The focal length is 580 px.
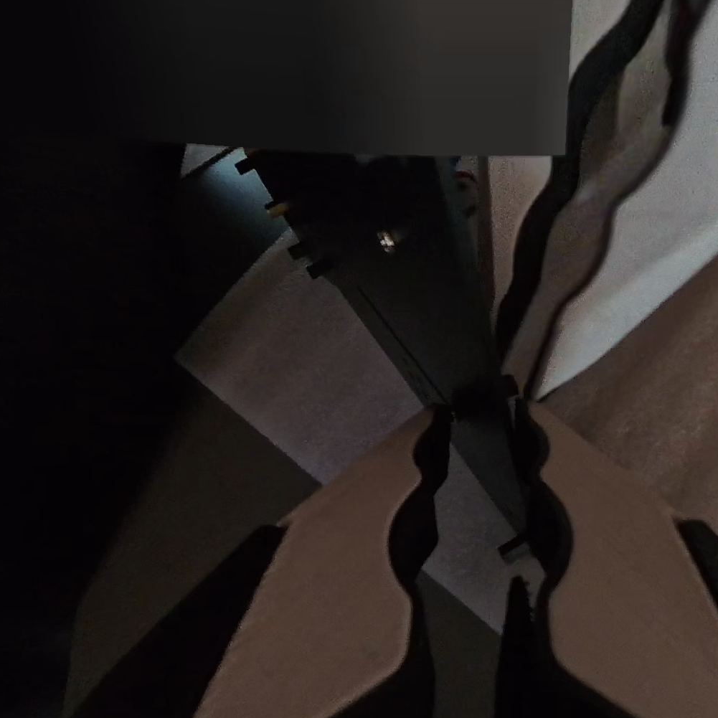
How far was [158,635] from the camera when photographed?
0.255 ft

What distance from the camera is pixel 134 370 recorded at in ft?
0.953

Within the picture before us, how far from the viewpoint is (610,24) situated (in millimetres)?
122

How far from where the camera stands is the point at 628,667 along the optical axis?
0.060 metres

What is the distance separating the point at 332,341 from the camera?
26.3cm

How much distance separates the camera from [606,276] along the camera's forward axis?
0.126 metres

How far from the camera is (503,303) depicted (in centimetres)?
14.3

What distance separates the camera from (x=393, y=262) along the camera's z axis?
122mm
